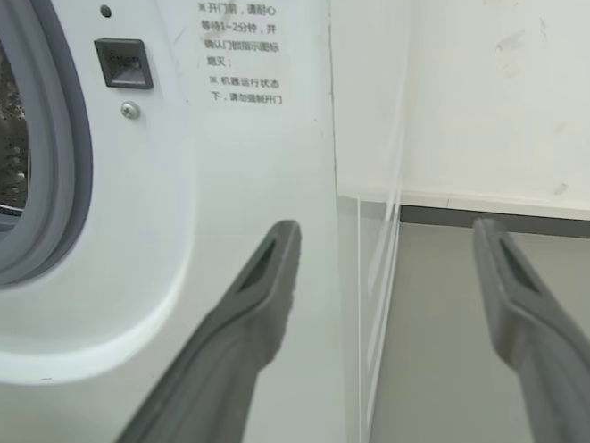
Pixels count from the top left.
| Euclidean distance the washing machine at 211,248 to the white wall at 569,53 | 68.8 centimetres |
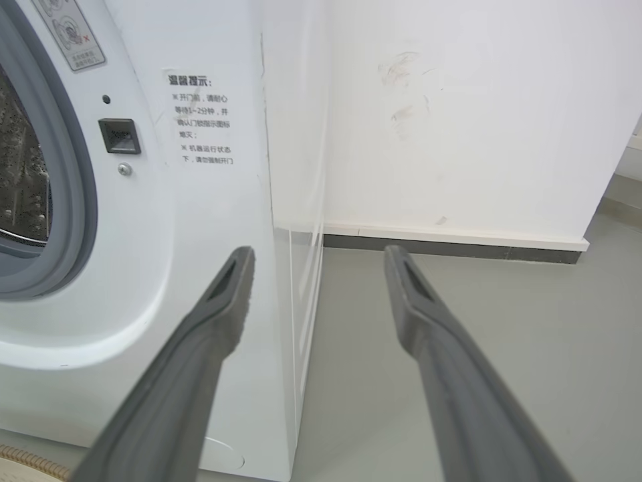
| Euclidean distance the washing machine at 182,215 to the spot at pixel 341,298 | 60.3 centimetres |
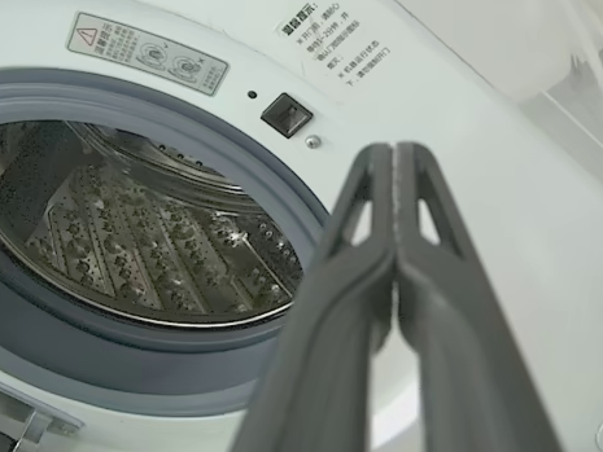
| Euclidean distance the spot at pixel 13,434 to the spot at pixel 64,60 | 39.5 centimetres |
